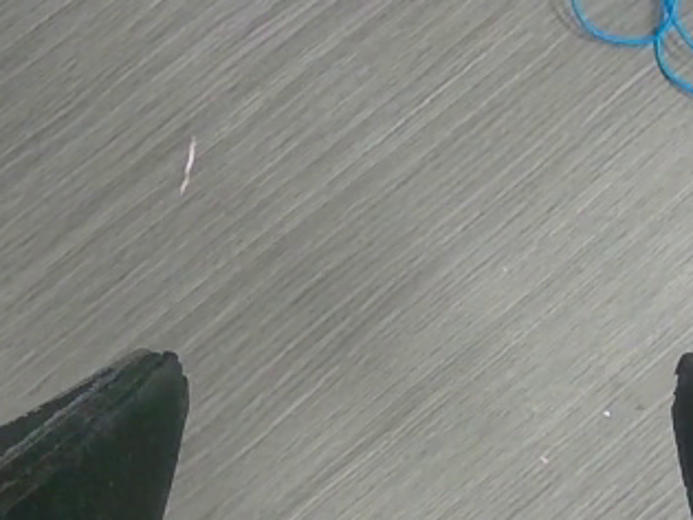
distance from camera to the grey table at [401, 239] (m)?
The grey table at [401, 239] sits about 0.382m away.
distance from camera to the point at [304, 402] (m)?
The point at [304, 402] sits about 0.380m away.
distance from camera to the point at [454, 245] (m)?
The point at [454, 245] sits about 0.381m away.
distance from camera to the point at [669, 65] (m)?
The point at [669, 65] sits about 0.380m away.
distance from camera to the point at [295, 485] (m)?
The point at [295, 485] sits about 0.378m away.
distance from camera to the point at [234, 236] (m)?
The point at [234, 236] sits about 0.386m away.
